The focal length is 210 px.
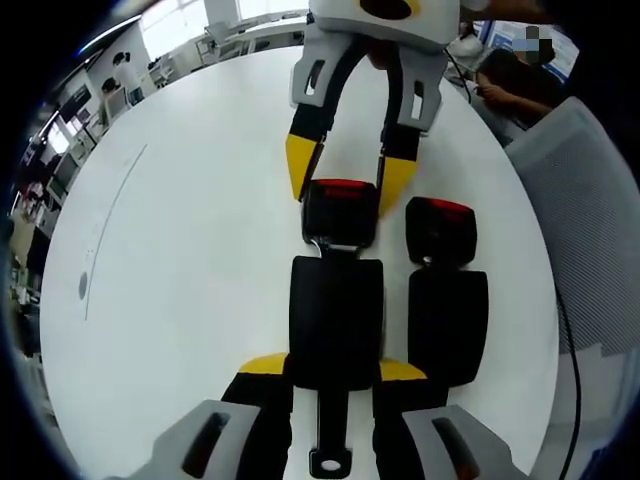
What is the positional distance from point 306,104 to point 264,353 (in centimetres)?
16.8

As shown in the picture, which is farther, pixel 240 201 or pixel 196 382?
pixel 240 201

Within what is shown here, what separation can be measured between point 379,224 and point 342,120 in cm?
13.7

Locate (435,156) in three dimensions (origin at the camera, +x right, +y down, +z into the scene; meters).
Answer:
(0.111, -0.104, 0.183)

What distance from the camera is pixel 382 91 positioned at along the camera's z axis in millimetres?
230

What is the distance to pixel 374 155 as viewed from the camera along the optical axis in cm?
18.1

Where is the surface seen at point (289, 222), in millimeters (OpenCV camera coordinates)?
(-30, -26, 157)

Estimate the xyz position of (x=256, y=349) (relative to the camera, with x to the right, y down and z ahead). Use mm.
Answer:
(-49, 63, 127)

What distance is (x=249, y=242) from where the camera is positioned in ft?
0.500

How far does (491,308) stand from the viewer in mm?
132

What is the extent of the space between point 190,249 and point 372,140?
200 mm

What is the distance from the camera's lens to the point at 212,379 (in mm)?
118

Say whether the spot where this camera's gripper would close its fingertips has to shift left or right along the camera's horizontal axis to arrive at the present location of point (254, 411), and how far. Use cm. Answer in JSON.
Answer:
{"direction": "left", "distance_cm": 2.9}

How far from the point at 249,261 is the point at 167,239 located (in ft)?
0.313

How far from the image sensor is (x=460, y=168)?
17.9cm

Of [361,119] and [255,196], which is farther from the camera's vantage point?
[361,119]

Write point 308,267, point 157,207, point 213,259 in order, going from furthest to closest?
1. point 157,207
2. point 213,259
3. point 308,267

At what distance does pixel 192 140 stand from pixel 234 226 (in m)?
0.169

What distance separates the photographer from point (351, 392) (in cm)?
11.7

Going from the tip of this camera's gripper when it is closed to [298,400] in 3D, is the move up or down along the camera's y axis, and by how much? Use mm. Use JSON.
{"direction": "down", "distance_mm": 37}

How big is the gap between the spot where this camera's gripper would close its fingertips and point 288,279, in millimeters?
60

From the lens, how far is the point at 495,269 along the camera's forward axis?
14.2cm

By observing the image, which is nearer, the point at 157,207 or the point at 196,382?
the point at 196,382

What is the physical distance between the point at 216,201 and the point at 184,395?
0.170 m

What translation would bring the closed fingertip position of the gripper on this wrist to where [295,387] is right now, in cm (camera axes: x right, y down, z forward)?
(-2.6, 2.8, 0.3)

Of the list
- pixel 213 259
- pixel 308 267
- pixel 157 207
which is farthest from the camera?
pixel 157 207

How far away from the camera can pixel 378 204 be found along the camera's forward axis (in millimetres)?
142
